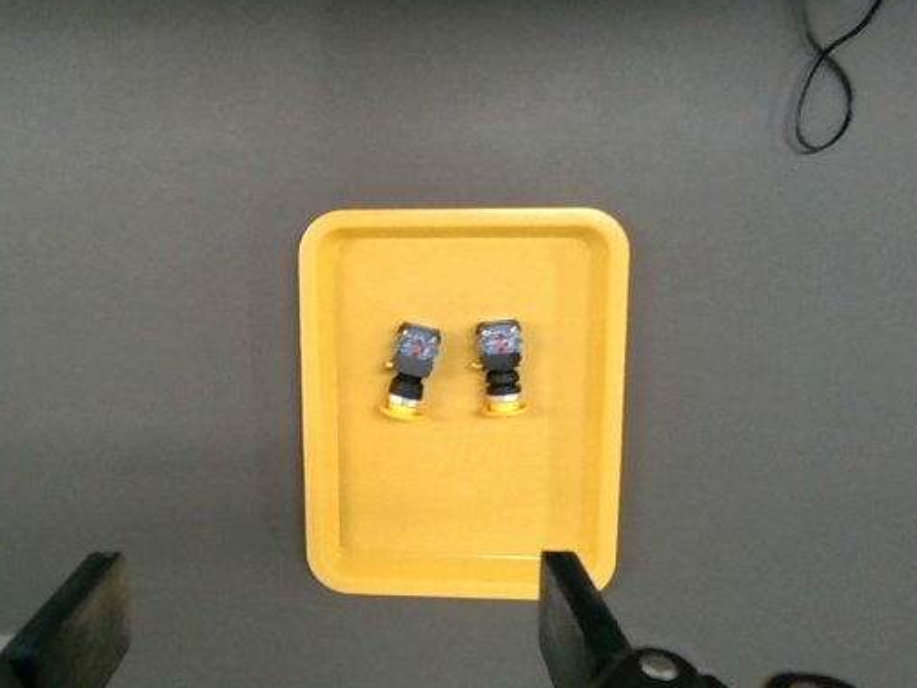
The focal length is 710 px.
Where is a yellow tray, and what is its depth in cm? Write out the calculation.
Pixel: (443, 503)
Edges: (463, 209), (463, 596)
Size in the image = 596 - 209 = 387 px
Real size ≈ 33.5 cm
Distance = focal length · real size / size in the image = 710 · 33.5 / 387 = 61.5 cm
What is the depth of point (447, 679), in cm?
65.5
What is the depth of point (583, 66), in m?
0.565
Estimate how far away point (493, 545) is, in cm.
62.9
